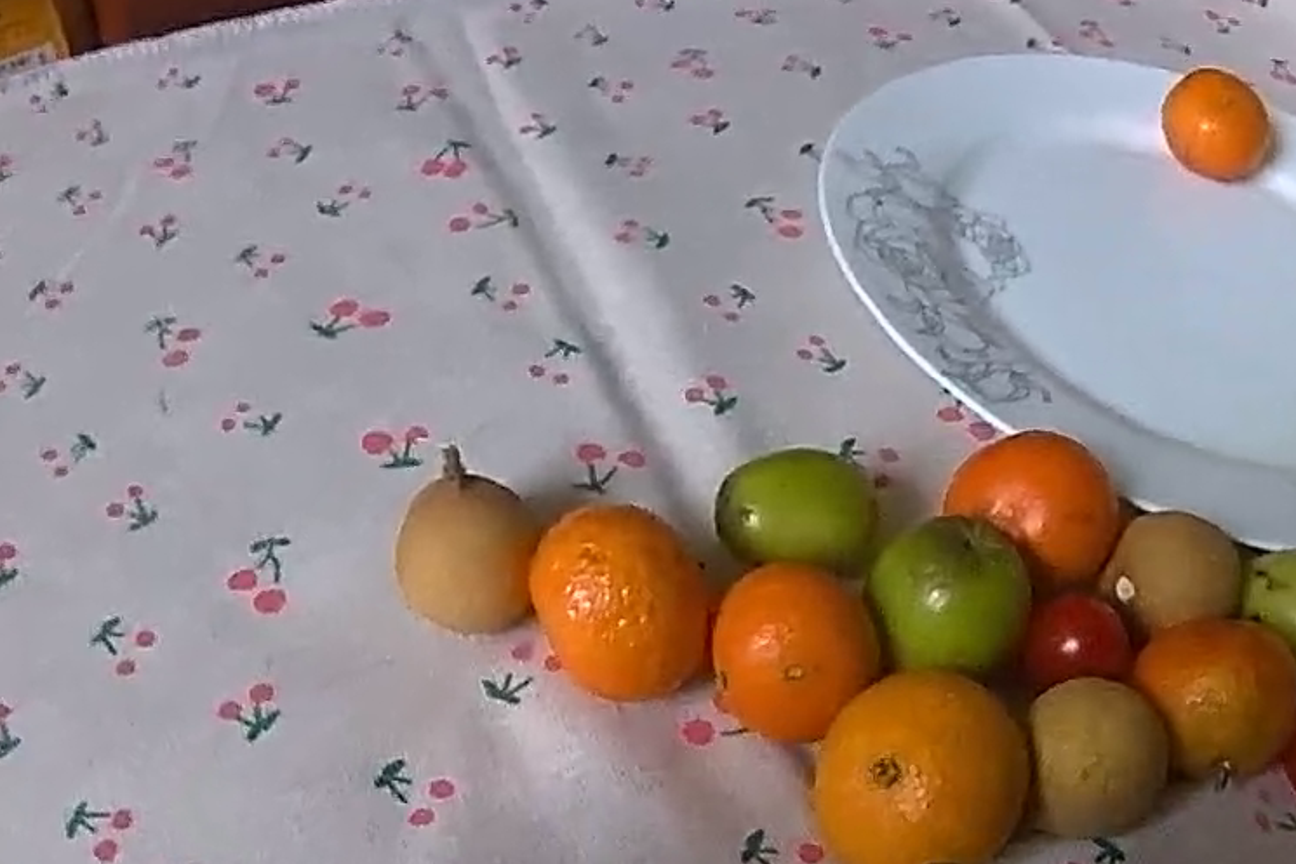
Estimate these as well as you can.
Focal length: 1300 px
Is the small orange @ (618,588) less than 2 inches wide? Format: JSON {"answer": true}
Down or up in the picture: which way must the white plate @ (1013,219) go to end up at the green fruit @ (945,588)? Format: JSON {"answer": "down"}
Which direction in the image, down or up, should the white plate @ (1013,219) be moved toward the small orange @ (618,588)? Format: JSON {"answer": "down"}
